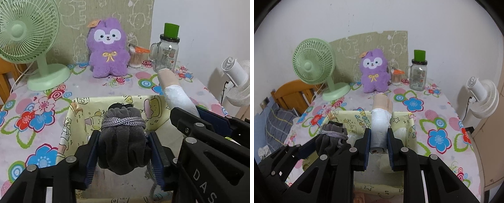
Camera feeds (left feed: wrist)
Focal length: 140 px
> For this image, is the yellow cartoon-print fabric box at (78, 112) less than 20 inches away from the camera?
Yes.
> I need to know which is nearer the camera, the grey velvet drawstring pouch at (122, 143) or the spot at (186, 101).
The grey velvet drawstring pouch at (122, 143).
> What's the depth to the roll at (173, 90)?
5.9 inches.
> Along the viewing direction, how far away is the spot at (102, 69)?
16.9 inches.
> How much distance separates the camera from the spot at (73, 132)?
7.0 inches.
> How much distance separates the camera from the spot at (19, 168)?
7.3 inches.
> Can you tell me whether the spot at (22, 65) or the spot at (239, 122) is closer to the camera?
The spot at (239, 122).
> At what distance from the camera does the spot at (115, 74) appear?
17.7 inches.
